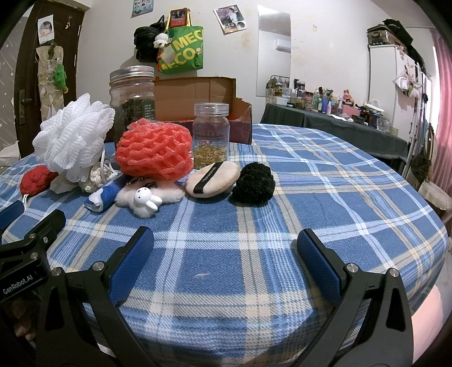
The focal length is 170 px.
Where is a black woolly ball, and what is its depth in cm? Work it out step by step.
Location: (254, 186)
Endpoints: (249, 202), (261, 163)
Span in pixels = √((261 - 249)² + (202 - 163)²) = 41 px
Real span ≈ 3.6 cm
Depth = focal length × real span / span in pixels = 170 × 3.6 / 41 = 14.9 cm
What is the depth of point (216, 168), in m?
0.171
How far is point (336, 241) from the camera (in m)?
0.104
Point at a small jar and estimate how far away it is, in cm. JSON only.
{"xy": [211, 124], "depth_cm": 18.2}
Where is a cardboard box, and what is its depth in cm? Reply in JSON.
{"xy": [176, 96], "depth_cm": 48.2}
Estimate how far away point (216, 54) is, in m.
1.135
